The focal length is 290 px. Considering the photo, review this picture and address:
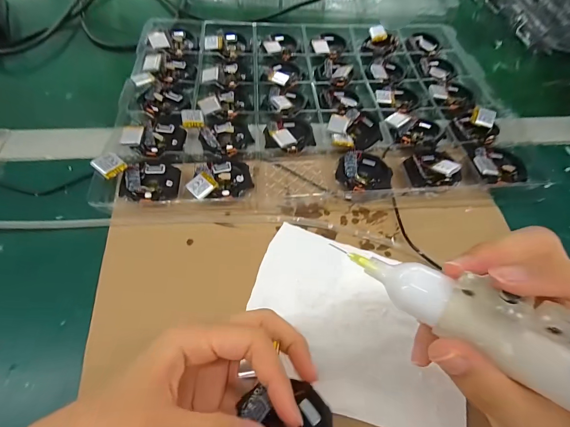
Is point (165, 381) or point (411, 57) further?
point (411, 57)

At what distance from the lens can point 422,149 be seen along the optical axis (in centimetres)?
29.6

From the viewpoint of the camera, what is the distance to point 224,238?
0.259 meters

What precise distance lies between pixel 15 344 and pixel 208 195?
181 millimetres

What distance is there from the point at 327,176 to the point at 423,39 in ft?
0.961

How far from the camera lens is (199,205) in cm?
26.6

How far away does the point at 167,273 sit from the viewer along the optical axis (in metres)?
0.237

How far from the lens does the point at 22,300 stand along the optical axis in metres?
0.228

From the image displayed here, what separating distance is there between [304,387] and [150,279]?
0.149m

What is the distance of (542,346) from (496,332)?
0.046 feet

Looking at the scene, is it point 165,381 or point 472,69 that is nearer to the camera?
point 165,381

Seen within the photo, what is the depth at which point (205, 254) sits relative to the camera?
0.251m

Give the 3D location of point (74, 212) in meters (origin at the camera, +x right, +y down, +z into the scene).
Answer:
(-0.197, -0.001, 0.268)

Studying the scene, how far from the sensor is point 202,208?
266mm

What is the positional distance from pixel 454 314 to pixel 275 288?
13.9cm

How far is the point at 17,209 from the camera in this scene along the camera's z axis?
0.270 m

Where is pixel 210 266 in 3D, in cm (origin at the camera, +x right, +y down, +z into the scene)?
(-6.4, 4.6, 24.5)

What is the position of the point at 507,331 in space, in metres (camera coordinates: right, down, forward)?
(0.086, 0.046, 0.111)

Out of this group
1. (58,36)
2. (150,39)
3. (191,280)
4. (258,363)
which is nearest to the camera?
(258,363)

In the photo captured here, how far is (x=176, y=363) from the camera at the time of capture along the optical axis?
0.473ft

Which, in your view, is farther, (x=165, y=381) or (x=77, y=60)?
(x=77, y=60)

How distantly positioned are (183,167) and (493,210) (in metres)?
0.304

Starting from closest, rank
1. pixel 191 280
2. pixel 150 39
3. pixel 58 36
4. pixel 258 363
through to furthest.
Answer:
pixel 258 363 → pixel 191 280 → pixel 150 39 → pixel 58 36
